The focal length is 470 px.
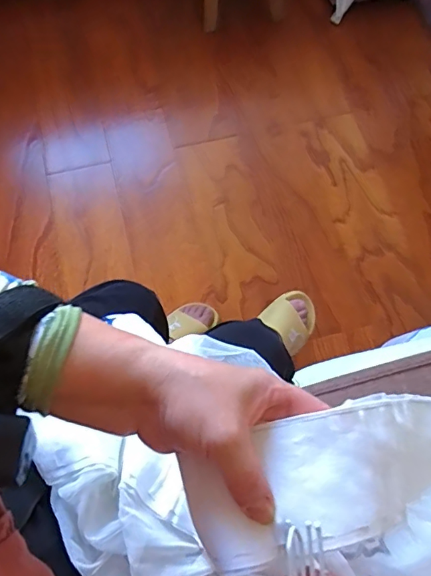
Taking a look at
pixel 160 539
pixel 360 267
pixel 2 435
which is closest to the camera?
pixel 2 435

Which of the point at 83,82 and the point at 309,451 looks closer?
the point at 309,451

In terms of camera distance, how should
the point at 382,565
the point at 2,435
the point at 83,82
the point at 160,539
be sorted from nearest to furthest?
1. the point at 2,435
2. the point at 160,539
3. the point at 382,565
4. the point at 83,82

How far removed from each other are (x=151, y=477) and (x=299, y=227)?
0.880 m

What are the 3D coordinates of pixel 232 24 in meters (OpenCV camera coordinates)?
(0.049, -0.772, 1.358)

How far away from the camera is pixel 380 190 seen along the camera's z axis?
1.174 meters

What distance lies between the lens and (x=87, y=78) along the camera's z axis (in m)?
1.302

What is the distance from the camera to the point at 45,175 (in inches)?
47.19

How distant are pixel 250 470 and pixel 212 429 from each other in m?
0.029

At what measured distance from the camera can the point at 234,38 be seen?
4.450ft

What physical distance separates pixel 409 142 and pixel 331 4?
511mm

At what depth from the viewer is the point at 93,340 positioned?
0.821 ft

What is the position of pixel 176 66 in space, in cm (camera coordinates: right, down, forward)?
(-11.0, -63.3, 133.2)

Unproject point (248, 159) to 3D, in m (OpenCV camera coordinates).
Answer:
(0.085, -0.335, 1.211)

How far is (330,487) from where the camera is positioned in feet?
0.827

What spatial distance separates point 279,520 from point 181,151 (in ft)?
3.587

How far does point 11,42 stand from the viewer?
1319 millimetres

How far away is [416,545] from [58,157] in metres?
1.148

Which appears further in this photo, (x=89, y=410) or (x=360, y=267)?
(x=360, y=267)

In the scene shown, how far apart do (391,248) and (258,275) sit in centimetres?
33.7

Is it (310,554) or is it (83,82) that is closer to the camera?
(310,554)

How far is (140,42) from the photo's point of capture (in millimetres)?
1351

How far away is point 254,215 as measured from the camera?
1146 mm
